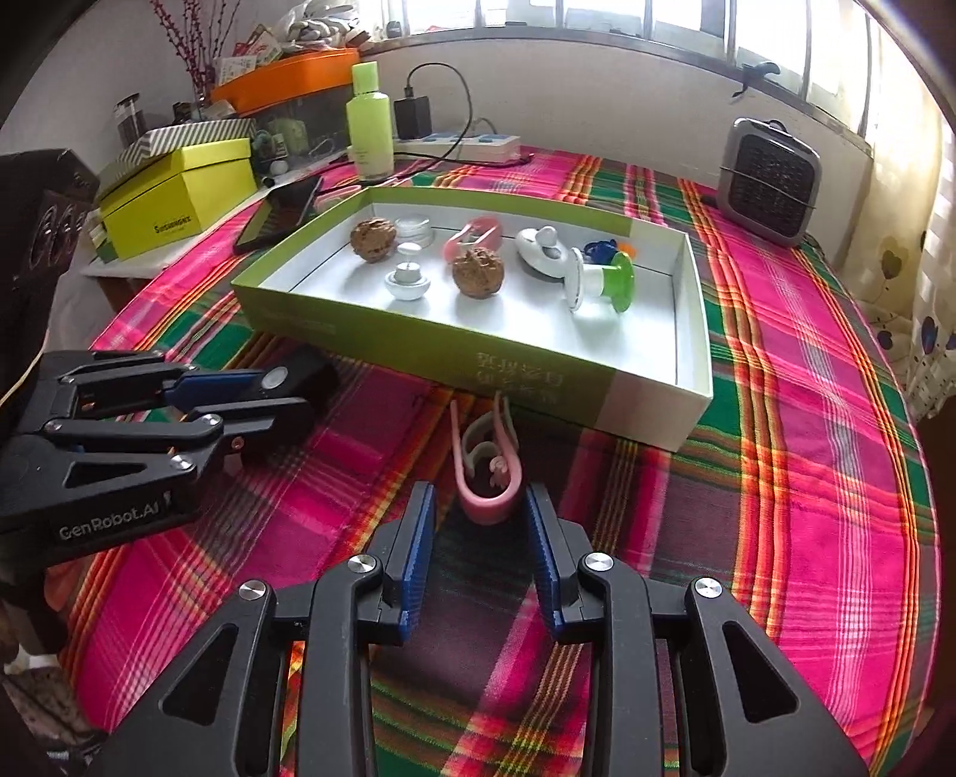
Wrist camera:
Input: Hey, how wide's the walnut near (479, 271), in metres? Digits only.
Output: 0.028
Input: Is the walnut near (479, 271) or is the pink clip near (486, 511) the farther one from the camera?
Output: walnut
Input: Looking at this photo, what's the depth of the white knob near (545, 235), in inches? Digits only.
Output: 7.8
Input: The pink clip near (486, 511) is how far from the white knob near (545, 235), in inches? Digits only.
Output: 6.3
